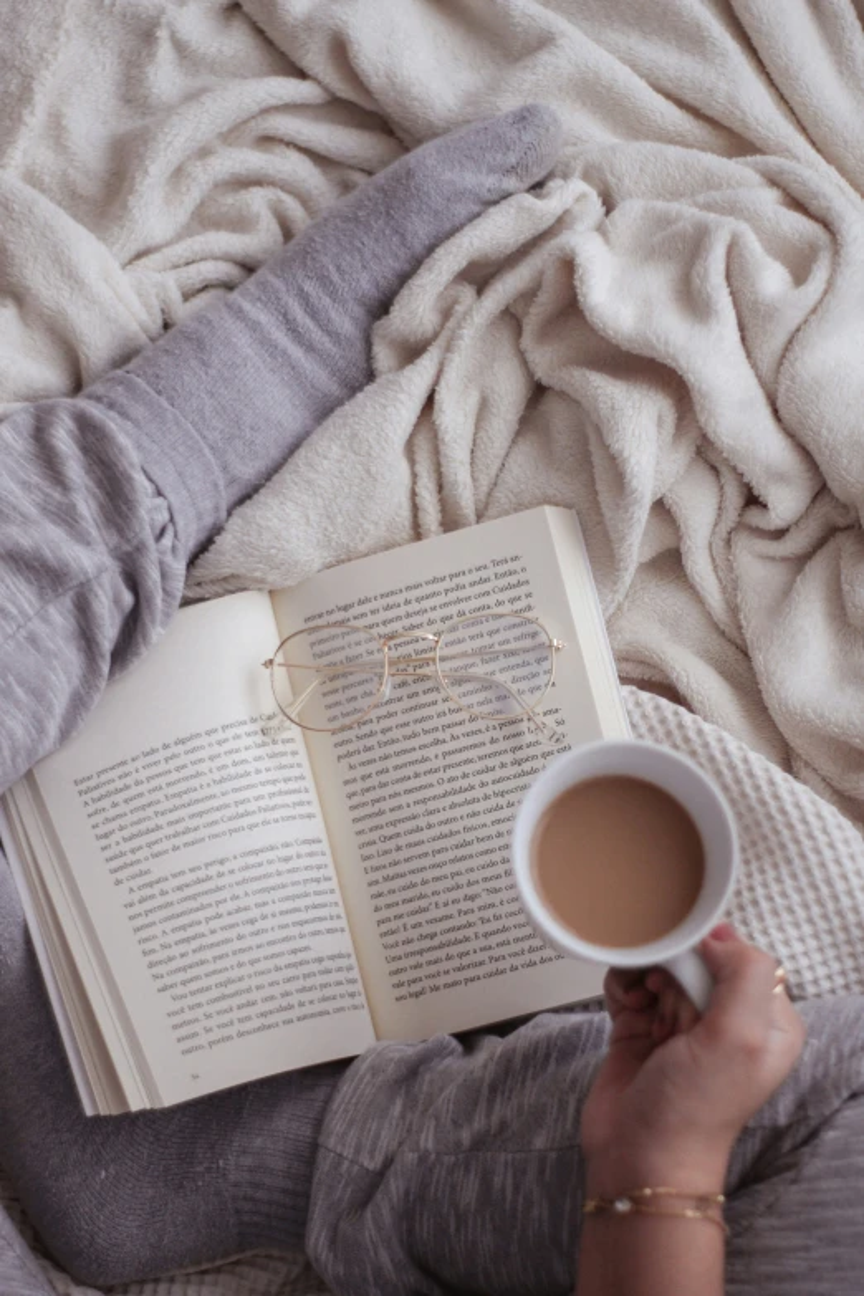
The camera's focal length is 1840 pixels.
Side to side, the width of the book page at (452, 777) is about 14.9 cm.
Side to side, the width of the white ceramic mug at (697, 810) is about 9.0 cm.
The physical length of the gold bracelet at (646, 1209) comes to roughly 5.2 cm.
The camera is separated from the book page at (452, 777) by 86.8 cm.
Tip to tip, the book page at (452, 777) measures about 23.8 cm.
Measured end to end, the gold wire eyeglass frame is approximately 13.6 cm.
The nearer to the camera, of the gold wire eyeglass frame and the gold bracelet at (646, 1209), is the gold bracelet.
